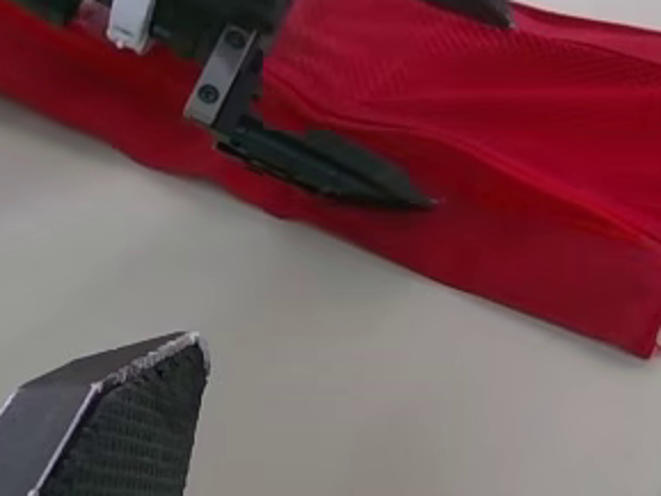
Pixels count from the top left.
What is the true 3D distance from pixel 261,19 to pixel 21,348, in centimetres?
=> That's roughly 12.4 cm.
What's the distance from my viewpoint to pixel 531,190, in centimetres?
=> Looks like 29.6 cm.
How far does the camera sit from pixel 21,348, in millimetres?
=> Its depth is about 276 mm.
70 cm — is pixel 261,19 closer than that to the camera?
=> yes
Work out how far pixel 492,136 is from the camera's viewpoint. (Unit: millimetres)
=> Roughly 329 mm from the viewpoint.
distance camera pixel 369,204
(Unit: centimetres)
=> The depth is 30.9 cm.
